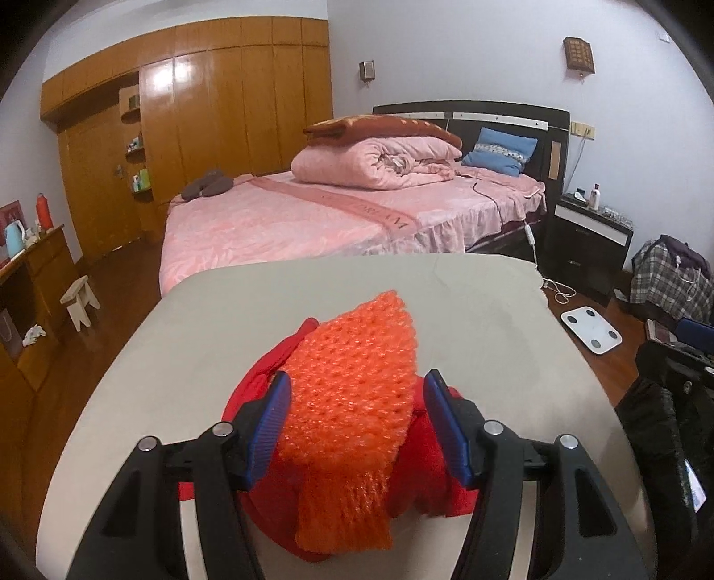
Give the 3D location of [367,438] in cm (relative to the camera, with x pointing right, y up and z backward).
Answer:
(0.4, -5.3, -9.8)

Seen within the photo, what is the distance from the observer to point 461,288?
330 millimetres

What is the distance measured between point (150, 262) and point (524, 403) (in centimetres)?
270.5

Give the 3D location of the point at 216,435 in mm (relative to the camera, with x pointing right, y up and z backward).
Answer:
(-43, -40, -68)

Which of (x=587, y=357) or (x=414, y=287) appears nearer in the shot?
(x=414, y=287)

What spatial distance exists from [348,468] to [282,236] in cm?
66.1

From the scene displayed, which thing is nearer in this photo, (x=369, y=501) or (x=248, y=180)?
(x=369, y=501)

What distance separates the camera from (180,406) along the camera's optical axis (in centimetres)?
19.8

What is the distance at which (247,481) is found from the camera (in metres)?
0.059

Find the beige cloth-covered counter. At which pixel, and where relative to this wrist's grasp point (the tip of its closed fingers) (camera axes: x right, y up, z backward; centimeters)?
(482, 338), offset (12.8, -0.1, -12.6)

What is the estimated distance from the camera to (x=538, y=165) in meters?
1.274

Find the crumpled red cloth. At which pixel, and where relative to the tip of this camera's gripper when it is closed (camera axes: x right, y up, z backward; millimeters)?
[429,473], offset (37, -52, 14)

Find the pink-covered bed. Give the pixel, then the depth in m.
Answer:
(312, 218), 0.785 m

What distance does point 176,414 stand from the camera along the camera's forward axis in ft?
0.621

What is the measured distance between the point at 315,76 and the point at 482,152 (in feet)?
8.050

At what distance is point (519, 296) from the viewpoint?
315 mm

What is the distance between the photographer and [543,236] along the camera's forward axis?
1.236m

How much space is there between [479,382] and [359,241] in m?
0.532

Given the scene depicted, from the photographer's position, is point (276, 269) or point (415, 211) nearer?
point (276, 269)

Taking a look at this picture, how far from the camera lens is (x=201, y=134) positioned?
6.999 ft
